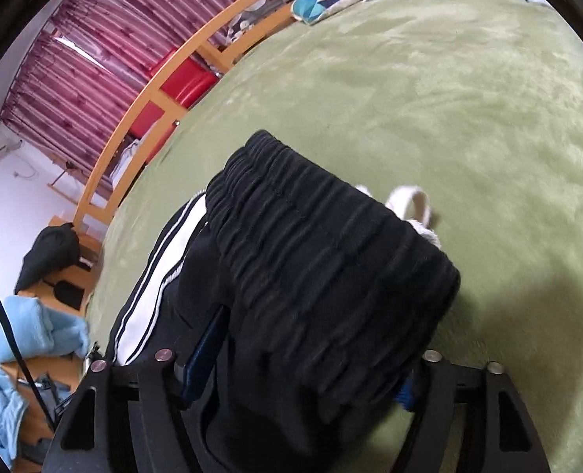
distance from camera to the surface at x=249, y=216 in mm? A rough figure will do. Write numbers in words.
Ninety-five millimetres.

How far is the surface at x=283, y=181 from the surface at x=117, y=155 in mm? A rough figure will do. Write numbers in words.
Two thousand five hundred seventy-eight millimetres.

Do you see a gathered elastic waistband anywhere? Return a boolean.
True

Judging from the image, how far is the surface at x=338, y=421 from the white drawstring @ x=410, y=201 in mm? A rough figure will do. Write numbers in words.
One hundred eight millimetres.

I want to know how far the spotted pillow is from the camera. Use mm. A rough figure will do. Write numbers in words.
No spotted pillow in this image.

